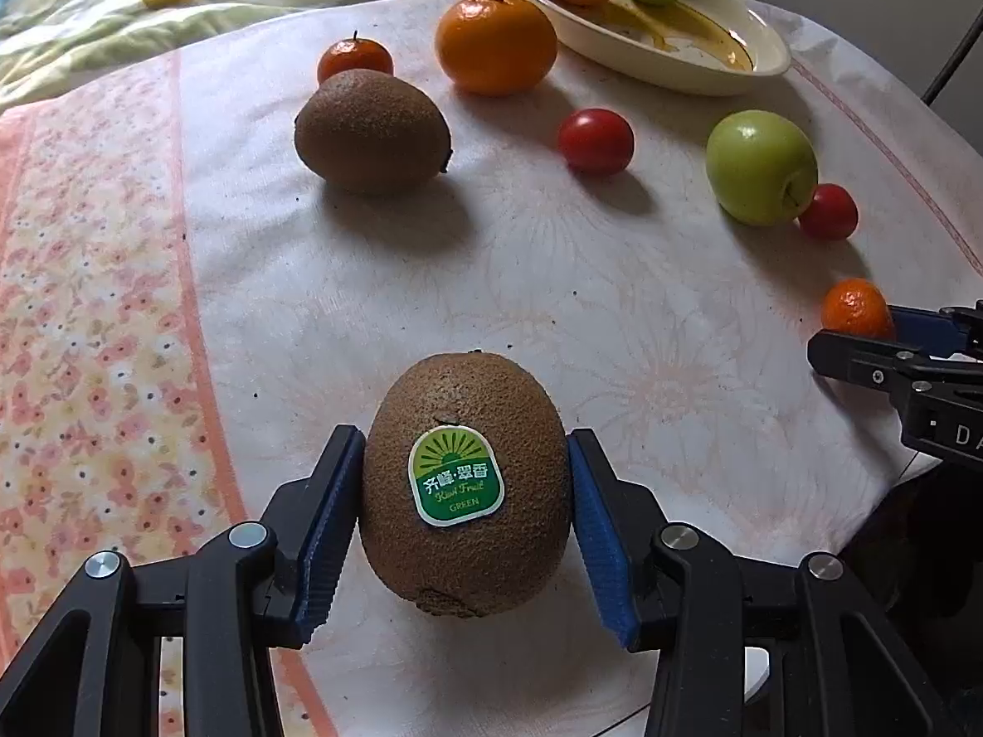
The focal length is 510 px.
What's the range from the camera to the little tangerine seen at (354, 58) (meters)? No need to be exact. about 0.21 meters
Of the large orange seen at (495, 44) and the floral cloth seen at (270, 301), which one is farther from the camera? the large orange
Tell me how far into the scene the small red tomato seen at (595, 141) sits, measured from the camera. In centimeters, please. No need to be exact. about 20 centimeters
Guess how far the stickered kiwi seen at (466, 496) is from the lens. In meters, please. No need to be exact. about 0.09 meters
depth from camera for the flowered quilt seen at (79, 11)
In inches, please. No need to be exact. about 25 inches
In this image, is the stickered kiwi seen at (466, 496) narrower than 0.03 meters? no
